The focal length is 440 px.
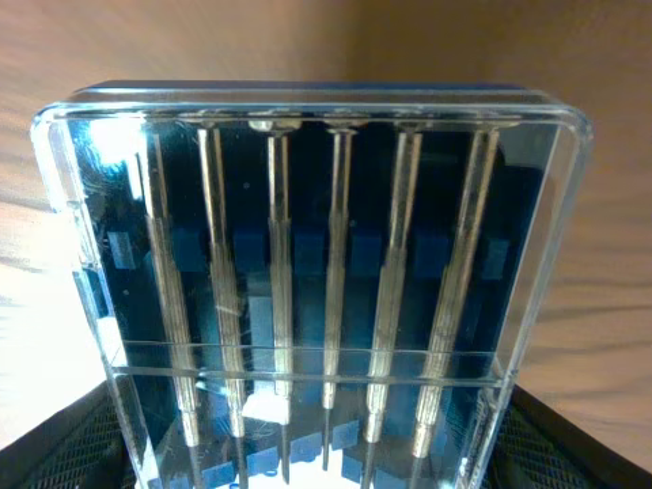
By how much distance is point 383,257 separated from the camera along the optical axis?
0.215ft

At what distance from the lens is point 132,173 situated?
60mm

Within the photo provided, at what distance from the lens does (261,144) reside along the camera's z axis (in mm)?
59

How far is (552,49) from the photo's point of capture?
0.492 feet

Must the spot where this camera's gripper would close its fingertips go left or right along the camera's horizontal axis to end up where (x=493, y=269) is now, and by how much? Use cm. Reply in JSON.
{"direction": "right", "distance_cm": 3.1}

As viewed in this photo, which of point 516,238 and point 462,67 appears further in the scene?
point 462,67

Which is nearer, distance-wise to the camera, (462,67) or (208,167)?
(208,167)

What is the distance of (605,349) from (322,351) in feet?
0.563

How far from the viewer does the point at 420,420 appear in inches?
3.10

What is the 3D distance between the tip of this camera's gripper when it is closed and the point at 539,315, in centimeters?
13.2

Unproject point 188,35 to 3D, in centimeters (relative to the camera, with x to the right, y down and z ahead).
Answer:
(-4.6, -7.0, 14.5)

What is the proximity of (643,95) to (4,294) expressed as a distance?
256 millimetres

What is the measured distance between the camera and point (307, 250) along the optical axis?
6.5cm

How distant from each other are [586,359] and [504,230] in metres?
0.165

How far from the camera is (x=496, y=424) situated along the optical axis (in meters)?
0.074

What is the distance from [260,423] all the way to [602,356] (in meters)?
0.175

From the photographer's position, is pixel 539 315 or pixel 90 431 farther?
pixel 539 315

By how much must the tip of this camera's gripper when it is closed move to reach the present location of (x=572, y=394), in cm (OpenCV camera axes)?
(11.5, 3.2, 10.7)

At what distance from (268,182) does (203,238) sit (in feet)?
0.043

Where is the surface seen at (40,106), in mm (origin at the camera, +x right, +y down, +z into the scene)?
(-103, -50, 151)

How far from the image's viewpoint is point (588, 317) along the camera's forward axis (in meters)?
0.187

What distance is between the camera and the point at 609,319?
0.188 metres

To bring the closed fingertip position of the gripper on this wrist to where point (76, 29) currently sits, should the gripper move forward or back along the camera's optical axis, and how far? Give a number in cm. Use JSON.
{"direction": "forward", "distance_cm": 4.8}

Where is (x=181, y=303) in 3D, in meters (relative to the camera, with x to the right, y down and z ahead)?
(-0.023, 0.009, 0.069)

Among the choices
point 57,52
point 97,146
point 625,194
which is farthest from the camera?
point 625,194

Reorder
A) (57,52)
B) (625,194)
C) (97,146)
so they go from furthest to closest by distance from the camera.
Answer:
1. (625,194)
2. (57,52)
3. (97,146)

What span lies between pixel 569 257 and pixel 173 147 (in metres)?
0.167
